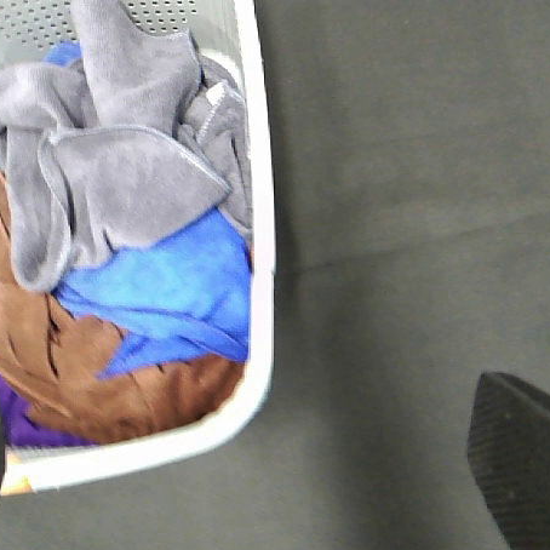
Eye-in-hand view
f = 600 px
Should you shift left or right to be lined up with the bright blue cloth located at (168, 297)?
left
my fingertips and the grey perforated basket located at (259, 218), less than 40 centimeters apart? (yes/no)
Yes.
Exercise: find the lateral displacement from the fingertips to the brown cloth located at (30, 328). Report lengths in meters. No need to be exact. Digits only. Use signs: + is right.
-0.14
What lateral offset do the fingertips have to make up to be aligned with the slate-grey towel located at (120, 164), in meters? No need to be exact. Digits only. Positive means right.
-0.07
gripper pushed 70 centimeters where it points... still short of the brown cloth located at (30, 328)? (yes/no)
No.
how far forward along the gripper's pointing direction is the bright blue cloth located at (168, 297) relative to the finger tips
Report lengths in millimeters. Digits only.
283
